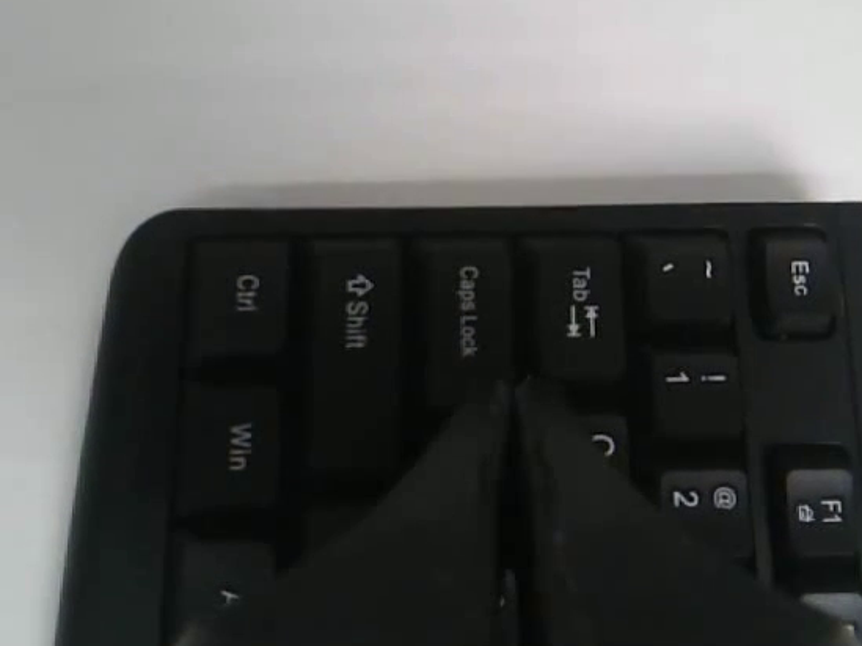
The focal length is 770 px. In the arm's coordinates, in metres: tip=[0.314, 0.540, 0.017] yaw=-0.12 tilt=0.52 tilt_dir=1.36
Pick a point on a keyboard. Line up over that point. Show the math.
Keyboard: at (291, 352)
Going straight down, the gripper lands at: (499, 460)
Offset right in the image ≈ -0.037 m
Offset up in the image ≈ 0.019 m
Image right, in the arm's axes = (cos(yaw), sin(yaw)) = (cos(-0.12), sin(-0.12)) = (0.993, -0.120)
Image up, in the arm's axes = (-sin(yaw), cos(yaw)) = (0.120, 0.993)
Move = offset right × image right + offset up × image up = -0.037 × (0.993, -0.120) + 0.019 × (0.120, 0.993) = (-0.034, 0.023) m
Goal = tip + move = (0.314, 0.540) + (-0.034, 0.023) = (0.280, 0.563) m
Distance to move = √((-0.034)² + 0.023²) = 0.041 m
Lined up before the move (within 0.02 m)? 0.041 ≥ 0.02, so no
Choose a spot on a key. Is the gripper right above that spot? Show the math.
Key: at (577, 330)
Going straight down, the gripper lands at: (499, 460)
Offset right in the image ≈ 0.011 m
Offset up in the image ≈ 0.024 m
Image right, in the arm's axes = (cos(yaw), sin(yaw)) = (cos(-0.12), sin(-0.12)) = (0.993, -0.120)
Image up, in the arm's axes = (-sin(yaw), cos(yaw)) = (0.120, 0.993)
Move = offset right × image right + offset up × image up = 0.011 × (0.993, -0.120) + 0.024 × (0.120, 0.993) = (0.014, 0.023) m
Goal = tip + move = (0.314, 0.540) + (0.014, 0.023) = (0.328, 0.563) m
Distance to move = √(0.014² + 0.023²) = 0.027 m
Lined up (within 0.02 m)? 0.027 ≥ 0.02, so no
